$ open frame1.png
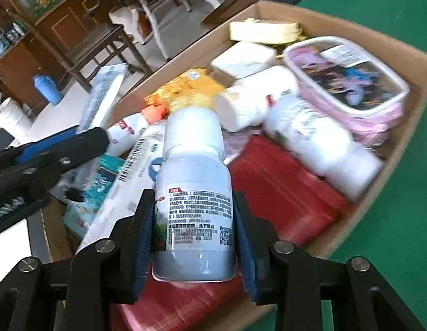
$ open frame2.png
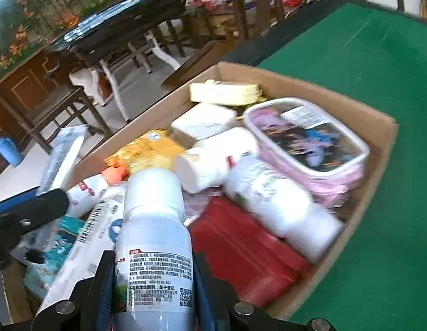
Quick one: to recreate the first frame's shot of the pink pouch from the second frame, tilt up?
no
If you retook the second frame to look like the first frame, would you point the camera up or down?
down
